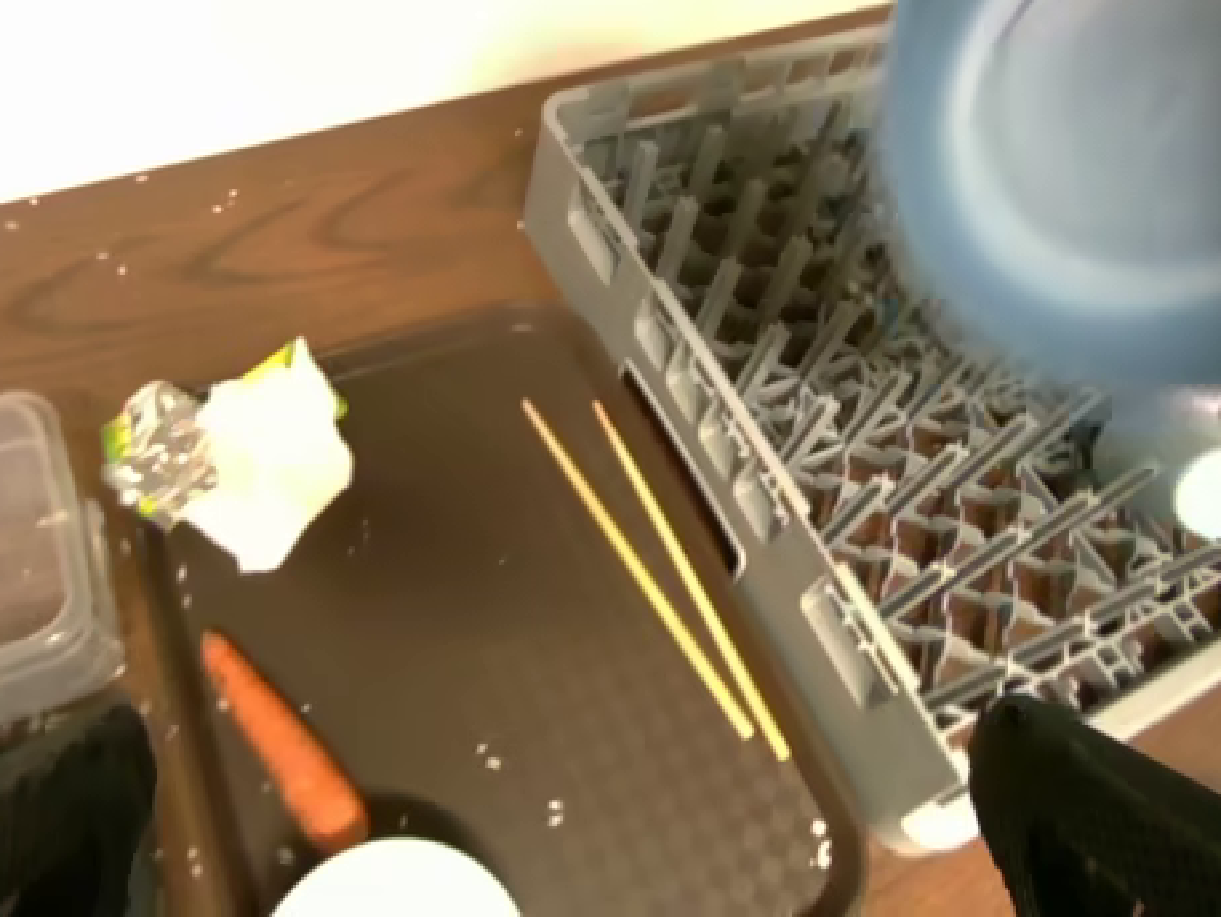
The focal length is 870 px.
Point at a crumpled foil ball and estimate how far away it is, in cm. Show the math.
Position in the image: (161, 438)
Endpoints: (123, 502), (343, 437)
Size in the image = sqrt((343 - 123)**2 + (502 - 437)**2) = 229 px
True size ~ 12.2 cm
Depth = focal length * true size / size in the image = 870 * 12.2 / 229 = 46.3 cm
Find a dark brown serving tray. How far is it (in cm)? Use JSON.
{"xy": [502, 654], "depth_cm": 47.2}
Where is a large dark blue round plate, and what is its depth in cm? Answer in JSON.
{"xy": [1147, 174], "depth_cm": 29.5}
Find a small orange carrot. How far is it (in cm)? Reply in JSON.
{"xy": [281, 755], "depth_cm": 41.1}
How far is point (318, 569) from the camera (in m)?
0.48
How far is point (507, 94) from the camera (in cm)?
70.7
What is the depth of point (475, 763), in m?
0.44
